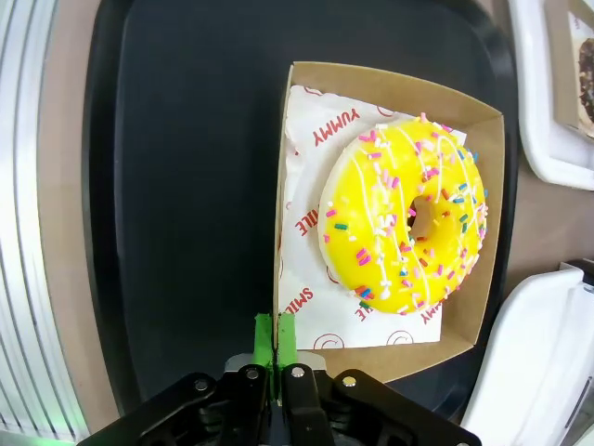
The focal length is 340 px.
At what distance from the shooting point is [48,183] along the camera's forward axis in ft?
0.47

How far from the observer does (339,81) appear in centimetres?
12.6

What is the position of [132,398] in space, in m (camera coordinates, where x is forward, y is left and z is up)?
(0.174, 0.103, -0.105)

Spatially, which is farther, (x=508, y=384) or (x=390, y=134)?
(x=508, y=384)

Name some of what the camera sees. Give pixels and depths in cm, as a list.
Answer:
- yellow donut (404, 214): 12.6 cm
- black tray (186, 186): 16.5 cm
- cardboard box (390, 357): 16.0 cm

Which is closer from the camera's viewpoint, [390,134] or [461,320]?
[390,134]

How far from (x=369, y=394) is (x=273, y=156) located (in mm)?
125

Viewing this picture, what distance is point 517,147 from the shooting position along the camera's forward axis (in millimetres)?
198

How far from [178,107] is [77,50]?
0.232 feet

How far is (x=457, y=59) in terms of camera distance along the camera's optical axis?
18.8 cm

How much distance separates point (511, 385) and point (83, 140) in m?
0.40

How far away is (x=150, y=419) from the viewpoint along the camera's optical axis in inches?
2.95

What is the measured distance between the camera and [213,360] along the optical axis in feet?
0.61

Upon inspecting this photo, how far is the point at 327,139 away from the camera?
13.7cm

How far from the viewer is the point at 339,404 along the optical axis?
3.56 inches

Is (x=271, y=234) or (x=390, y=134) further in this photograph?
(x=271, y=234)

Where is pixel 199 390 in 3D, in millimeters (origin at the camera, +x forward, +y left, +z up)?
(88, 29, -47)

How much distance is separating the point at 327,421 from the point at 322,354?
0.08 m
